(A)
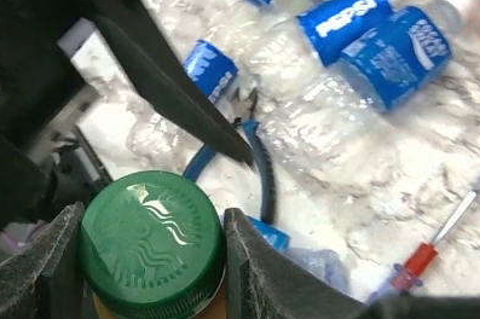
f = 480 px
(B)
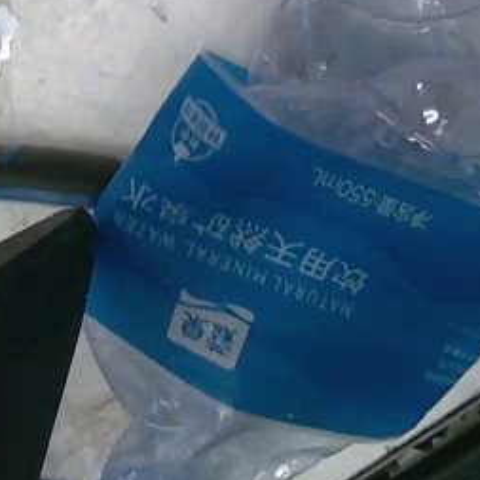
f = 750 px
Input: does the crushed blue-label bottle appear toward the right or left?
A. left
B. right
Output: B. right
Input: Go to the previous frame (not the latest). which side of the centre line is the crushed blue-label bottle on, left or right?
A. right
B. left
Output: A. right
